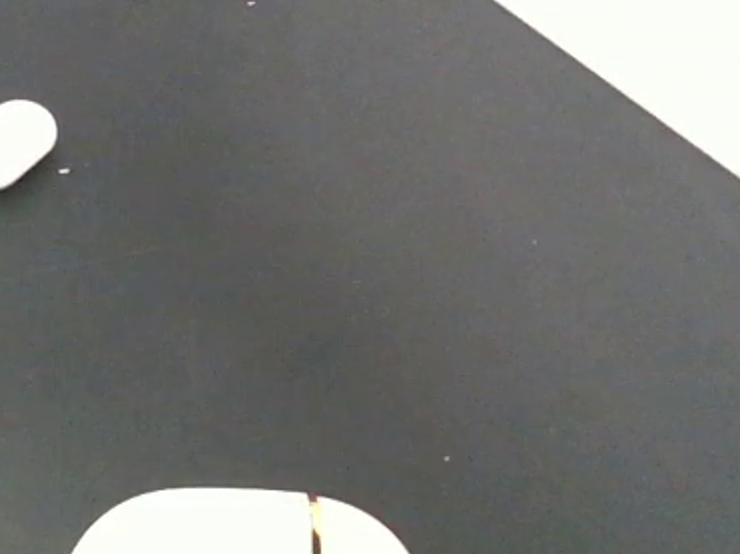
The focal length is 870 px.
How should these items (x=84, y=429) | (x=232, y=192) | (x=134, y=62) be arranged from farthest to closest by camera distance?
(x=134, y=62) > (x=232, y=192) > (x=84, y=429)

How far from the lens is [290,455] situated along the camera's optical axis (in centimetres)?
39.7

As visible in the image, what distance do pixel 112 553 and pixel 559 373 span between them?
0.40 metres

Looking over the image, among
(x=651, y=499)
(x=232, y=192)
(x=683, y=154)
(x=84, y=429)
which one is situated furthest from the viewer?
(x=683, y=154)

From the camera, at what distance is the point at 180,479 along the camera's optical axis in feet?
1.22

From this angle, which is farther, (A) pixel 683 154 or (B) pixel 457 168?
(A) pixel 683 154

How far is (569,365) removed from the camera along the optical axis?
48.4cm

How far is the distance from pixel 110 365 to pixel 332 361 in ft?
0.36

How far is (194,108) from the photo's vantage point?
53.3 centimetres

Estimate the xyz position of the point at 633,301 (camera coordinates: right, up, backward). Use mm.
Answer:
(148, -15, -530)

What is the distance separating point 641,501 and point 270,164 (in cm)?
26.9

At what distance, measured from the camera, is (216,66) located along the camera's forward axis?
56.7 cm

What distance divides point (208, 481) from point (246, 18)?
0.36 meters

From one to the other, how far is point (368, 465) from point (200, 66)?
29.7cm

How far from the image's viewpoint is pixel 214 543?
0.311 feet

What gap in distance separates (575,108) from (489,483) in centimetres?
32.6

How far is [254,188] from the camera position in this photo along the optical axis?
1.646ft

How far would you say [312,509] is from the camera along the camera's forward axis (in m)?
0.10

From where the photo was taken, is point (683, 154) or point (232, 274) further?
point (683, 154)

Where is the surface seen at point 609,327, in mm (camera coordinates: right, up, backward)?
(130, -29, -511)

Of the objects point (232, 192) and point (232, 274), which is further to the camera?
point (232, 192)

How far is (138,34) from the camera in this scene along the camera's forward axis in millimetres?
566

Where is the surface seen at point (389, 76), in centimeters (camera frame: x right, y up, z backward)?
(1.1, 13.9, -61.3)
